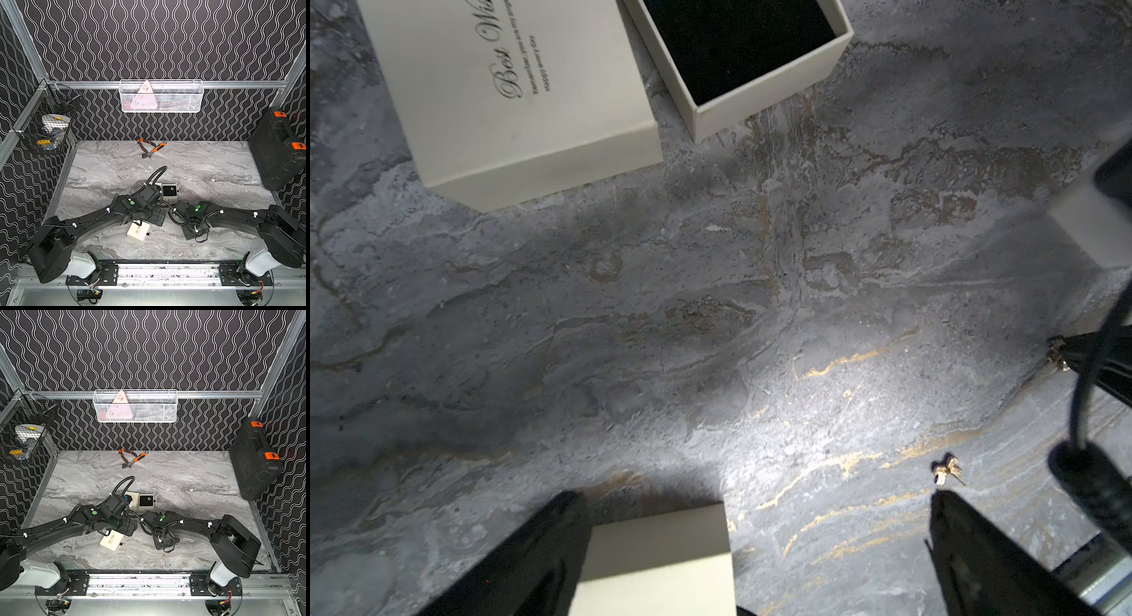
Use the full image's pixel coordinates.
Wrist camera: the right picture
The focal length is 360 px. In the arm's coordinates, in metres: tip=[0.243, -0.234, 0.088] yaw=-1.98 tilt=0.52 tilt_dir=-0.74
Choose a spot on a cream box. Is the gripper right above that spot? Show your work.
Cream box: pixel (651, 580)
Where the gripper would land: (729, 425)
Gap right in the picture ≈ -0.031 m
Gap up in the picture ≈ -0.043 m
Picture right, in the arm's axes = (cos(yaw), sin(yaw)) = (cos(-1.98), sin(-1.98)) = (-0.398, -0.917)
Picture up, in the arm's axes = (-sin(yaw), cos(yaw)) = (0.917, -0.398)
Move = gap right × picture right + gap up × picture up = -0.031 × (-0.398, -0.917) + (-0.043) × (0.917, -0.398) = (-0.027, 0.046) m
Target = tip + move = (0.243, -0.234) + (-0.027, 0.046) = (0.216, -0.188) m
Distance to move = √((-0.027)² + 0.046²) = 0.053 m
Lined up (within 0.02 m)? 0.053 ≥ 0.02, so no
